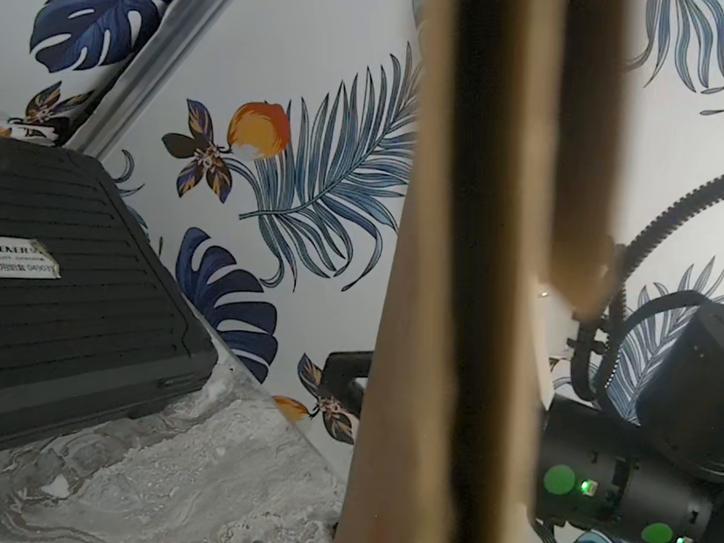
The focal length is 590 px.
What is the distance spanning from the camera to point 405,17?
0.738m

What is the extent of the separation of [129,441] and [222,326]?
0.307 meters

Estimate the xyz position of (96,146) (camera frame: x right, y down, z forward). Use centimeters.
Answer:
(-34.7, -15.4, 88.2)

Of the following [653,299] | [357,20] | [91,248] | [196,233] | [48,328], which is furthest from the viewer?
[196,233]

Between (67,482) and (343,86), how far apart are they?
509 millimetres

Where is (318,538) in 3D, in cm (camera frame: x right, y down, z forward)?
(-4.8, 29.5, 69.4)

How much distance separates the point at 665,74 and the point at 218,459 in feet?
2.128

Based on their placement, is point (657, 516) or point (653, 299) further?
point (653, 299)

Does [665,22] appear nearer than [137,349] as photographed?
No

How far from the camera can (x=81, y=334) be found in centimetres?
54.0

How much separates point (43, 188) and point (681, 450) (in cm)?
60.2

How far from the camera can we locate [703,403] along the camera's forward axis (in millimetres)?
256

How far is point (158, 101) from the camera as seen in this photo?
0.865 m

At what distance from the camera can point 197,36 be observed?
82.9 centimetres

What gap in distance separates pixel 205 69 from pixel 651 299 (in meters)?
0.641

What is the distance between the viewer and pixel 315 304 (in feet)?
2.764

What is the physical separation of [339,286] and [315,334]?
0.249 ft

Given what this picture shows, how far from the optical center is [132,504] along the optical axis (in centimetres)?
55.7

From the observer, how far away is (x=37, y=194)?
0.619 metres

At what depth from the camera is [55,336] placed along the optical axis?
1.705 feet

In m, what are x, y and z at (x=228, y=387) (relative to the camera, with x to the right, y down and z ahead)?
(-0.158, 0.137, 0.760)

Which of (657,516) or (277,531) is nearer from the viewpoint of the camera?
(657,516)

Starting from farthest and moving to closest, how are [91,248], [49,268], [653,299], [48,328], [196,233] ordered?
[196,233], [653,299], [91,248], [49,268], [48,328]
